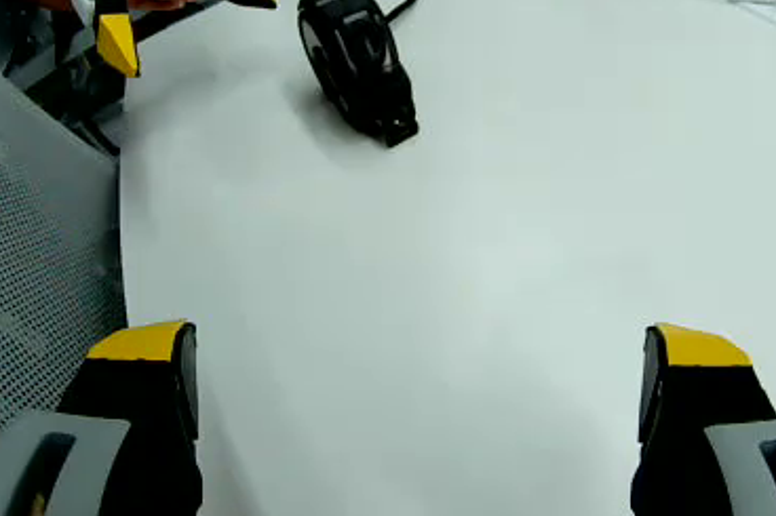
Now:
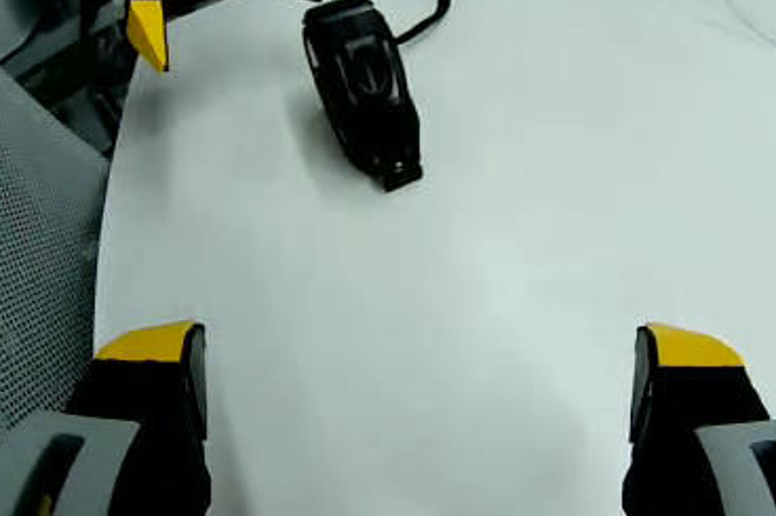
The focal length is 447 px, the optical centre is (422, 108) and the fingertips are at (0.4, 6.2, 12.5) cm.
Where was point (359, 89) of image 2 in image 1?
[358, 57]
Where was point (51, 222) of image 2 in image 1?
[69, 224]
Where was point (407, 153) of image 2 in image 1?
[403, 111]
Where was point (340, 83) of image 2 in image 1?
[340, 54]
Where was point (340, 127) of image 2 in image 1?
[341, 97]
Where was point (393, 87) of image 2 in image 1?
[386, 55]
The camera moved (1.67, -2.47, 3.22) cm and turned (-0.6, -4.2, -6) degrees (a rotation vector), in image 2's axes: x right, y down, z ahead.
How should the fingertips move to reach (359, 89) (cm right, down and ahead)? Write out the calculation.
Match in image 1: (358, 57)
Lens distortion: small
Without the rotation = (358, 57) rotated by (0.6, 4.2, 6) degrees = (397, 48)
Shift in y = 48 − 89 = -41 px
Pixels from centre = 48 − 108 = -60 px
Depth = (focal length × move down − pixels from centre × move ahead) ÷ shift = (447 × (-2.47) − (-60) × 3.22) ÷ (-41) = (-1104.09 − (-193.2)) ÷ (-41) = -910.89 ÷ (-41) = 22.2 cm
Right of the camera = (x − centre x) × depth ÷ focal length = (359 − 422) × 22.2 ÷ 447 = -3.1 cm
Down from the camera = (y − centre y) × depth ÷ focal length = (89 − 108) × 22.2 ÷ 447 = -0.9 cm
Offset = (right, down, depth) − fingertips = (-3.1, -0.9, 22.2) − (0.4, 6.2, 12.5) = (-3.5, -7.1, 9.7) cm
Is that point where the fingertips would close? no
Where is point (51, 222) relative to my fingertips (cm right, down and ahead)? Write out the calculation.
Match in image 1: (69, 224)
Lens distortion: too large to triangulate
Depth by eye ≈ 21.2 cm
Right of the camera ≈ -24.4 cm
Down from the camera ≈ 7.5 cm
Offset = (right, down, depth) − fingertips = (-24.4, 7.5, 21.2) − (0.4, 6.2, 12.5) = (-24.8, 1.3, 8.7) cm
Is that point where the fingertips would close? no
